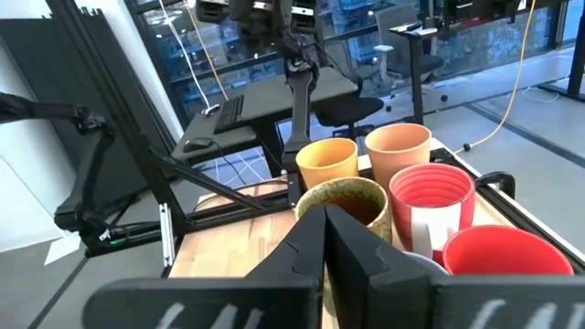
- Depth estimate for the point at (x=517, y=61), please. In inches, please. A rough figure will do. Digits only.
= 142
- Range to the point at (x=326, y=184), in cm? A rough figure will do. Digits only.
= 36
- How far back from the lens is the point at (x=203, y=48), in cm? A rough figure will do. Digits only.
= 346
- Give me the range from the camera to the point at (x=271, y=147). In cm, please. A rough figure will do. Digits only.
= 118
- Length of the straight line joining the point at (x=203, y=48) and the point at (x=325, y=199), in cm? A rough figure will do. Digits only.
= 359
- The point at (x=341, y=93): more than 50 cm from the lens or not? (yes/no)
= Yes
